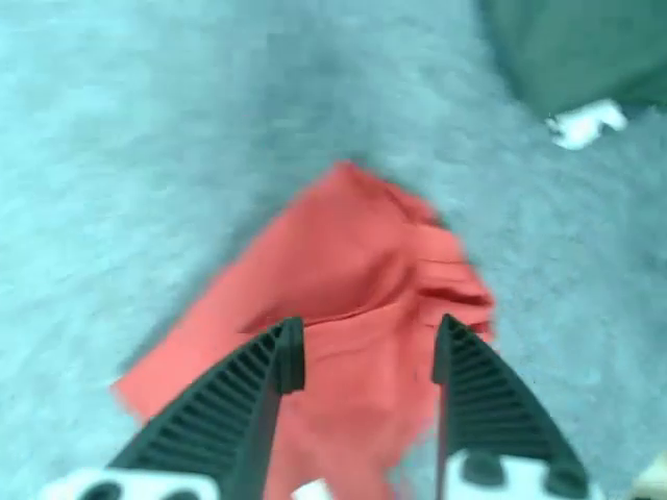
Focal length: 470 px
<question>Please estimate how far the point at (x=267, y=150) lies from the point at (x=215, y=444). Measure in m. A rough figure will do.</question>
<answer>Roughly 0.14 meters.</answer>
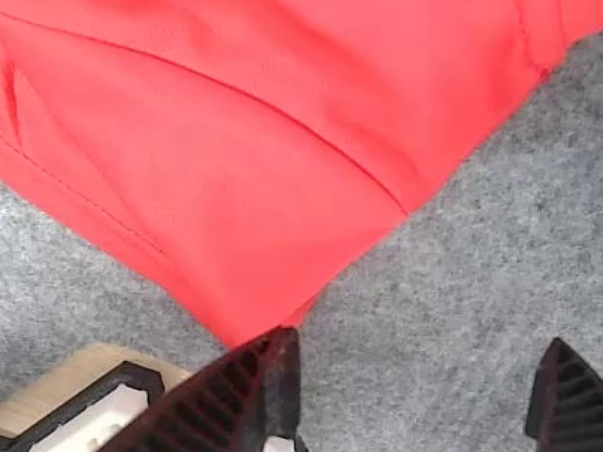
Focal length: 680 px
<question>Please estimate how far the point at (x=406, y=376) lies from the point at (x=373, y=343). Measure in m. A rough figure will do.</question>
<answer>Roughly 0.02 meters.</answer>
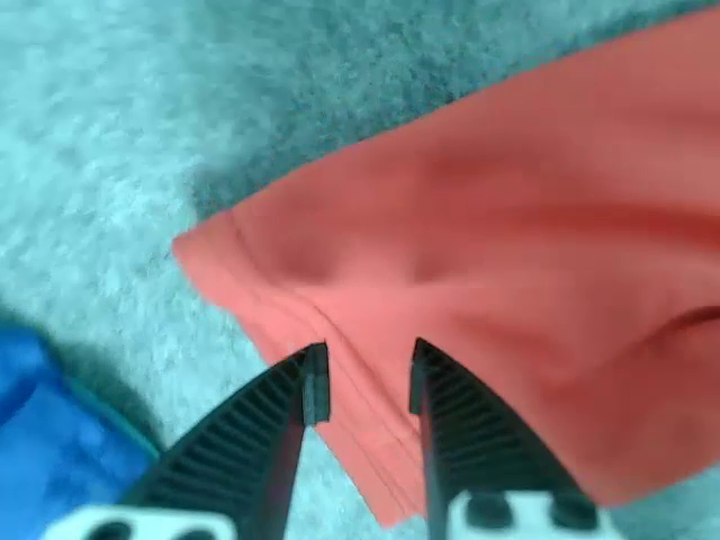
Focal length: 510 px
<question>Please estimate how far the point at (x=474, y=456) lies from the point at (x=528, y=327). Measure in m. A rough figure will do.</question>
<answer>Roughly 0.09 meters.</answer>
